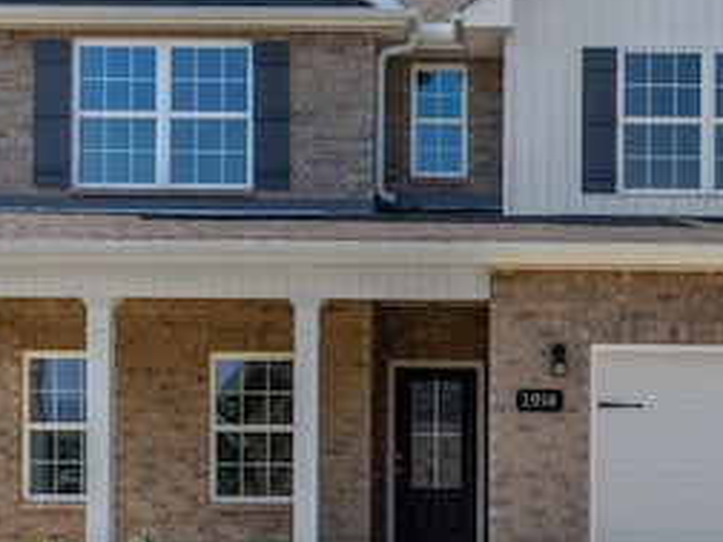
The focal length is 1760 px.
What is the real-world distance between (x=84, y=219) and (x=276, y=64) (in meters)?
2.51

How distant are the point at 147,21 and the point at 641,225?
5.42 m

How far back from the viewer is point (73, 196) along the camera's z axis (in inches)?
712

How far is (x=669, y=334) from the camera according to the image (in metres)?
15.8

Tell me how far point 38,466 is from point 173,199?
3.14 metres

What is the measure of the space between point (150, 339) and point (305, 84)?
3080 millimetres

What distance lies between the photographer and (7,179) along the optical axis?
18.2 m

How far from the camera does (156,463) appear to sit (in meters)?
18.3

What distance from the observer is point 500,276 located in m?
15.9

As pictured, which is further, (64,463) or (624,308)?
(64,463)

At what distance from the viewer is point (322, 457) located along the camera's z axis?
1800 centimetres

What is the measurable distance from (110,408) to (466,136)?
4.97 meters

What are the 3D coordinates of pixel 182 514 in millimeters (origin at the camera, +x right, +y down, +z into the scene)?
(-1805, 2469, 18284)

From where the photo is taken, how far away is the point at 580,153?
17.5 meters

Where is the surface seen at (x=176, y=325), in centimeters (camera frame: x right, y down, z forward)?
(-189, 55, 1841)

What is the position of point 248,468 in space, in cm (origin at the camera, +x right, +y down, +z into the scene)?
(-115, 202, 1831)

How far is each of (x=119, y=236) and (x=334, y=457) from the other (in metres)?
3.46

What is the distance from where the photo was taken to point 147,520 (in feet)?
60.1

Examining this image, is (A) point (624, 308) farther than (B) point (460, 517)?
No

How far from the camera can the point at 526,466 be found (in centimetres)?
1587
